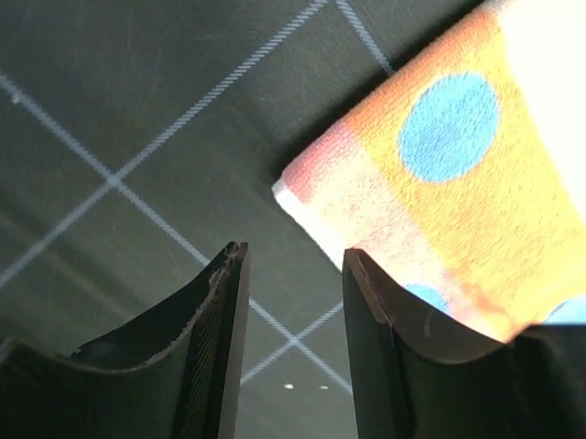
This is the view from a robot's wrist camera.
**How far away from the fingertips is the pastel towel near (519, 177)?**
4 inches

